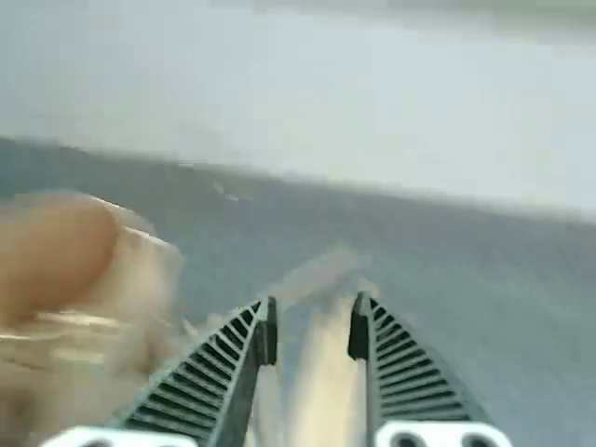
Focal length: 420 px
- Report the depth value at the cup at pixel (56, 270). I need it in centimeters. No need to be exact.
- 22 cm, roughly.
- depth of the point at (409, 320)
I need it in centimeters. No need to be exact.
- The depth is 38 cm.
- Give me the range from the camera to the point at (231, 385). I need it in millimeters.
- Somewhere near 90 mm.
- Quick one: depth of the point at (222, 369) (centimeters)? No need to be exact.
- That's 9 cm.
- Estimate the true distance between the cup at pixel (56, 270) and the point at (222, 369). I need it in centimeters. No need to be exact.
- roughly 16 cm
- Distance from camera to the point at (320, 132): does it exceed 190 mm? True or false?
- True.
